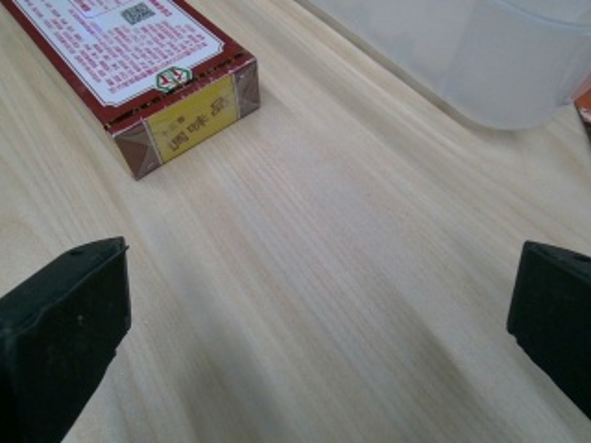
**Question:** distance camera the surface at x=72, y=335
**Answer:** 0.07m

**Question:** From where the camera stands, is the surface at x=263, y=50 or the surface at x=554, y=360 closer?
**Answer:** the surface at x=554, y=360

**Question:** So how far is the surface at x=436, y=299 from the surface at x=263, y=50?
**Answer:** 0.13m

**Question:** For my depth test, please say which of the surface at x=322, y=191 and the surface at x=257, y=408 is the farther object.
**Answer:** the surface at x=322, y=191

